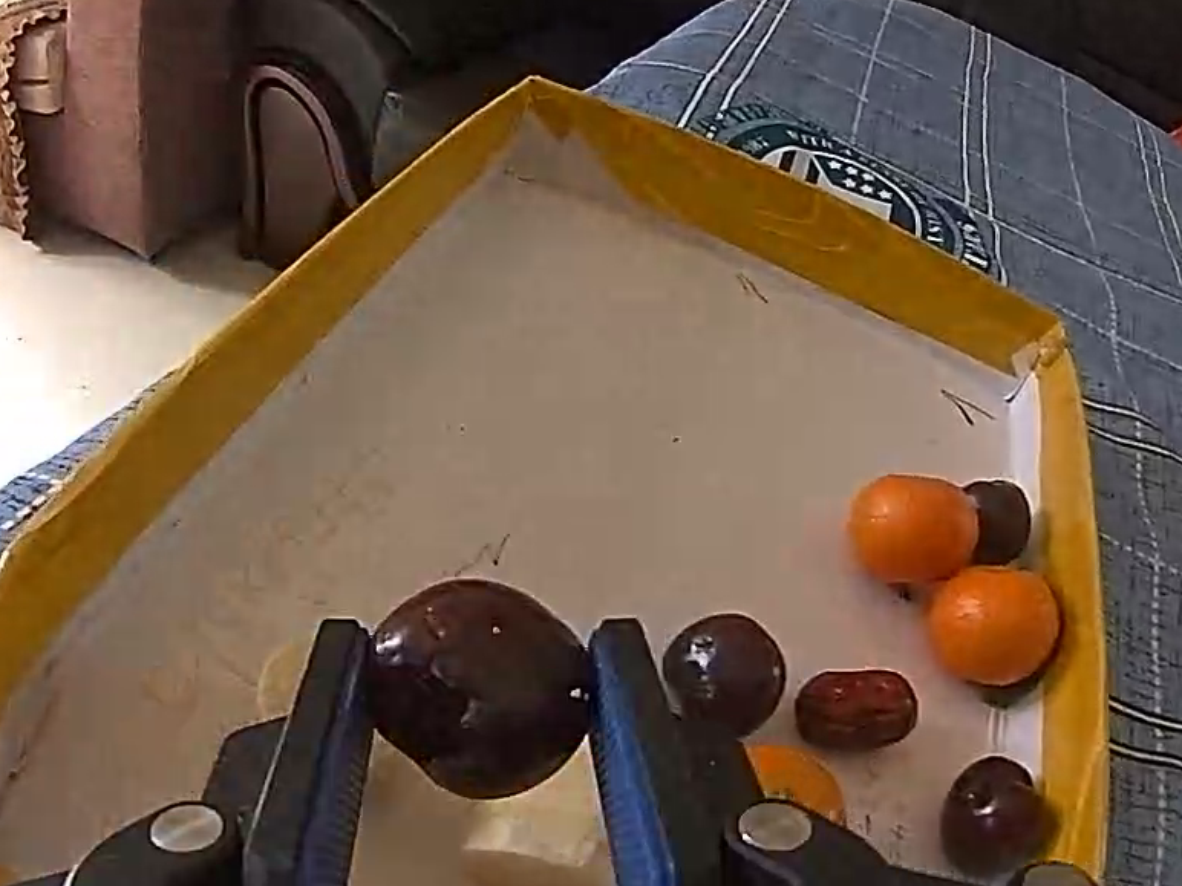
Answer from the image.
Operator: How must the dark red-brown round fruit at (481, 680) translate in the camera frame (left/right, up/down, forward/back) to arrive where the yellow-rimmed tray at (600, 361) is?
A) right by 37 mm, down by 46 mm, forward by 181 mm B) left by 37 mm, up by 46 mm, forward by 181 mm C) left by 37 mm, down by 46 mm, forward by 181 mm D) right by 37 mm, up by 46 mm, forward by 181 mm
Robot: D)
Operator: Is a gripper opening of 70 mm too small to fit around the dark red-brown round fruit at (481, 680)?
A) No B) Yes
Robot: A)
